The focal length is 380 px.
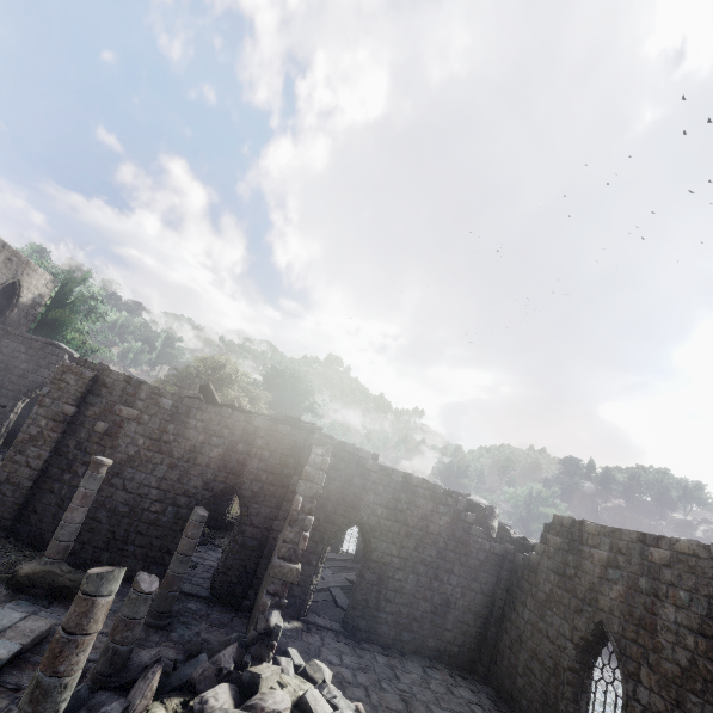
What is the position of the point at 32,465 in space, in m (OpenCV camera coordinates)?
(-11.81, 4.04, 14.12)

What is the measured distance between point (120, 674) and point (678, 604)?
13.1m

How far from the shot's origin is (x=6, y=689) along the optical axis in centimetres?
739

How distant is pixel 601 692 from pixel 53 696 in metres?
38.4

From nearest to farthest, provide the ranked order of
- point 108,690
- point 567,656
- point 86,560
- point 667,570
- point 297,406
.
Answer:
point 108,690, point 667,570, point 567,656, point 86,560, point 297,406

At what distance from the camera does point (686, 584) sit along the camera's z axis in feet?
30.0

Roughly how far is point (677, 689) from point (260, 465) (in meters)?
13.8

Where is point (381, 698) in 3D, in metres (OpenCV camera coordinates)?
(0.76, 10.31, 11.22)

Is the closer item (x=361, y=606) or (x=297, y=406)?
(x=361, y=606)

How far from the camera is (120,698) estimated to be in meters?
7.50

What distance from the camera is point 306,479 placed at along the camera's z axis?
11.6m

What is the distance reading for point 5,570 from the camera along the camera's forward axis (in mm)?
11783

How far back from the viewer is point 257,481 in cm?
1549

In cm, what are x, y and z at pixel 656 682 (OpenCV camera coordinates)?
(733, 800, 899)

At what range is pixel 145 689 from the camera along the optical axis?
754 cm

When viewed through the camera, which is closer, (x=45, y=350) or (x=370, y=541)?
(x=370, y=541)

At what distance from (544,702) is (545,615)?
241 centimetres

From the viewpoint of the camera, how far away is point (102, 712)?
23.5ft

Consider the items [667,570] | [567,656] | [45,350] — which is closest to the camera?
[667,570]

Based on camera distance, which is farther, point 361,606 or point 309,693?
point 361,606

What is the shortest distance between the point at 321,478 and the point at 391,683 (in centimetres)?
738

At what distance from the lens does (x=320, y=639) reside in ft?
44.5

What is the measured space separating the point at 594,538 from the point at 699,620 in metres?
3.58
